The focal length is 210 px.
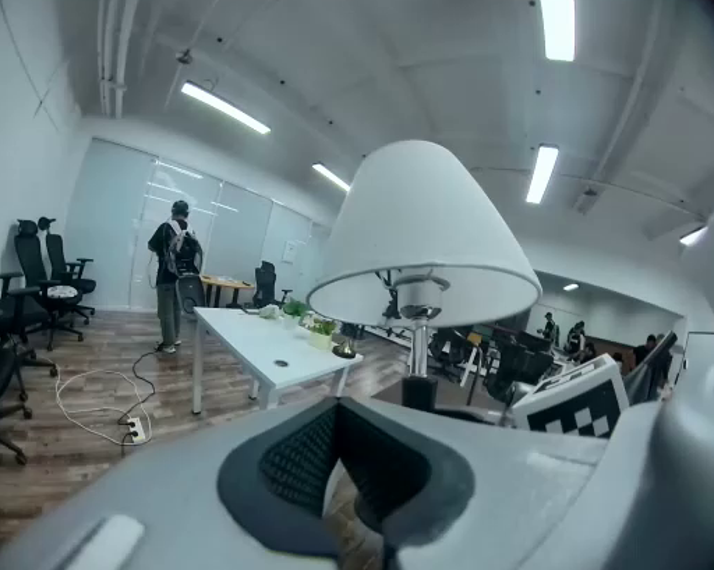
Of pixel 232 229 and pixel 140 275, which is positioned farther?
pixel 232 229

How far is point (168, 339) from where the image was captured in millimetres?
1644

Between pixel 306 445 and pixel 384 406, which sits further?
pixel 384 406

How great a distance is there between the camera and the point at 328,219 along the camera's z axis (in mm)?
4975

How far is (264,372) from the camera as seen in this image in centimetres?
65.0

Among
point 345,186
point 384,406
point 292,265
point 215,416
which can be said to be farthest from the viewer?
point 292,265

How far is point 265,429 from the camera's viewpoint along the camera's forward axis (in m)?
0.064

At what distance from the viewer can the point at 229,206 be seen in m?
3.108

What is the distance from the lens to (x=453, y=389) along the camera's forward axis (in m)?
0.978

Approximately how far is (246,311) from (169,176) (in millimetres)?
2835

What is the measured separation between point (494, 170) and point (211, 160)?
4630 millimetres

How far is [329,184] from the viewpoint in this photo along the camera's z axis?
4.594 m

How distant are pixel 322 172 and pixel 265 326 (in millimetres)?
2926

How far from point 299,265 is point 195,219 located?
231.0 centimetres

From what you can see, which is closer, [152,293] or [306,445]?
[306,445]

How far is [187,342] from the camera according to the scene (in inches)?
75.52

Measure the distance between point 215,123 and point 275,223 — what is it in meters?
2.110

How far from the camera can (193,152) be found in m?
2.384

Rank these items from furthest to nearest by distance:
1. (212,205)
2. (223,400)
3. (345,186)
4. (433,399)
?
(345,186) > (212,205) > (223,400) > (433,399)

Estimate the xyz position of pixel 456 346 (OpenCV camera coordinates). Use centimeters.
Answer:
(137.5, 82.7, 272.0)

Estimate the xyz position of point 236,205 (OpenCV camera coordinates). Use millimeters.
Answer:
(-2075, -1418, 3210)

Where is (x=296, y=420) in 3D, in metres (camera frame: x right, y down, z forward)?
(-0.024, 0.056, 0.075)

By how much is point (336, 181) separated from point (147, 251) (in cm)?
320.4
